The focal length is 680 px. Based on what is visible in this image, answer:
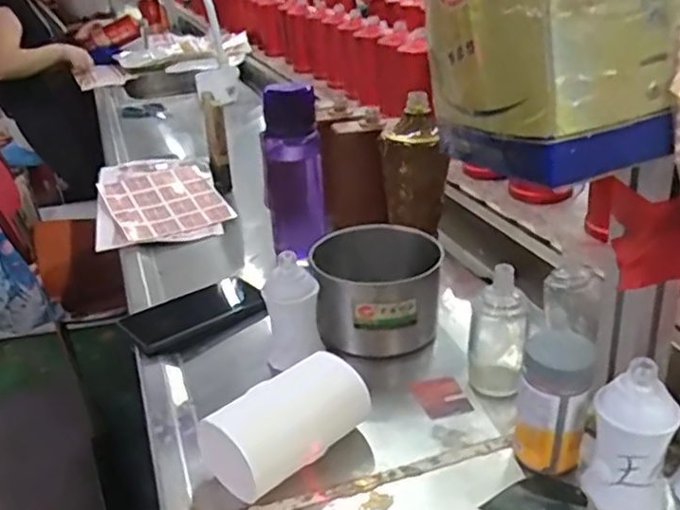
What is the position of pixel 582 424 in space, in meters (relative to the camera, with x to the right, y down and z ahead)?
(0.189, 0.132, 0.533)

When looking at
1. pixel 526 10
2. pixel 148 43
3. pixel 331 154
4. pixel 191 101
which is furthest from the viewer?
pixel 148 43

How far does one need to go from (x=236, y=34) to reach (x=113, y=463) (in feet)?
4.934

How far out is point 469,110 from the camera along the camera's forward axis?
42.2 cm

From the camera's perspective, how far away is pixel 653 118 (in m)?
0.392

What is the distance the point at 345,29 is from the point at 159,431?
47.48 inches

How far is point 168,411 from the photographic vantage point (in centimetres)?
62.2

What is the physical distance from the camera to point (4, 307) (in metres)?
1.227

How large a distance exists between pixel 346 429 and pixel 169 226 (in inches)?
21.29

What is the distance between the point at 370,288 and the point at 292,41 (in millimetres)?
1495

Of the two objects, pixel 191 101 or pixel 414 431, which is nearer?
pixel 414 431

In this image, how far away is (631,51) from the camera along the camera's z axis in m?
0.375

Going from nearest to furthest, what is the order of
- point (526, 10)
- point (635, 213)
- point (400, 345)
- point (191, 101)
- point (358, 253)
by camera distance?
point (526, 10)
point (635, 213)
point (400, 345)
point (358, 253)
point (191, 101)

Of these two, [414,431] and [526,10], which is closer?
[526,10]

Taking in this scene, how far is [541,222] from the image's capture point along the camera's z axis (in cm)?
90.1

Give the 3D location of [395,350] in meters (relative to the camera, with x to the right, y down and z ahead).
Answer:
(0.057, 0.098, 0.696)

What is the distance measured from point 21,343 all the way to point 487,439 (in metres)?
1.830

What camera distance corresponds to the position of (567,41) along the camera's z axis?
0.360 meters

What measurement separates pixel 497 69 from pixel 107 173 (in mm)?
872

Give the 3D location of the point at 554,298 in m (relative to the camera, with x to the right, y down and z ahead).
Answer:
(0.203, 0.041, 0.647)

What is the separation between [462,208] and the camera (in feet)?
3.100

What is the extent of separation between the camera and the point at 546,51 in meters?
0.359

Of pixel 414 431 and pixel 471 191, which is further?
pixel 471 191
